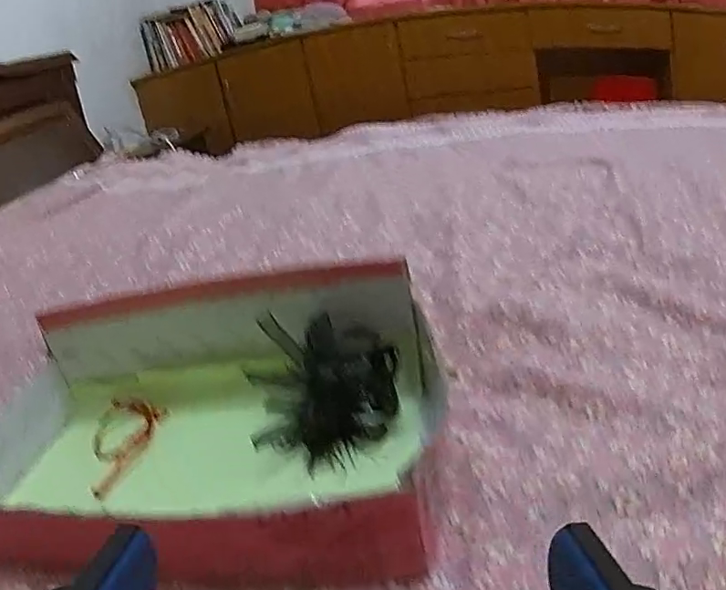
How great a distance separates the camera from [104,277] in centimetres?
57.0

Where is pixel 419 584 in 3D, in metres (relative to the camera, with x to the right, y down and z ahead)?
(0.024, 0.118, 0.206)

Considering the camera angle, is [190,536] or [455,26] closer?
[190,536]

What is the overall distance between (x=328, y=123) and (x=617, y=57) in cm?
121.2

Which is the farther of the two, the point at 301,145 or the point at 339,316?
the point at 301,145

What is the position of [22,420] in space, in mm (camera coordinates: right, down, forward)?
(-234, 79, 326)

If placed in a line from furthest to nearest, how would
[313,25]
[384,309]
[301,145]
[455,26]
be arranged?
1. [313,25]
2. [455,26]
3. [301,145]
4. [384,309]

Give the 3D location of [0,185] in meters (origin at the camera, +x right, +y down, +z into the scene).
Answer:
(-0.954, -0.329, 1.252)

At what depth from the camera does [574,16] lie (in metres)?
1.873

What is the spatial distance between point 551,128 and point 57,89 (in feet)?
5.146

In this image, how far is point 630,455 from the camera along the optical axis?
232 millimetres

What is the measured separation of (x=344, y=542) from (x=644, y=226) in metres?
0.353

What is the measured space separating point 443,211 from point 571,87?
1.911 m

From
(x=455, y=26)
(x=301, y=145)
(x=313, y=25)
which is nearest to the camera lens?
(x=301, y=145)

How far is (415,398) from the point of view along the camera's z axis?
32.1 centimetres

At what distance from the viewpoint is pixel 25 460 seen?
12.53 inches

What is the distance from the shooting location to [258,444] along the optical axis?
0.310 m

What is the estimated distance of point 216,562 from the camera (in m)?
0.212

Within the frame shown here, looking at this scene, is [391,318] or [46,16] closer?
[391,318]

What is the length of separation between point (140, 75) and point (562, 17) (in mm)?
1763

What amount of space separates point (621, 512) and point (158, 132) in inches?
89.18

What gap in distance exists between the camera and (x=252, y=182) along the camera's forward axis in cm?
95.4

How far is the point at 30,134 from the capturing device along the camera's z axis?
1.430 m
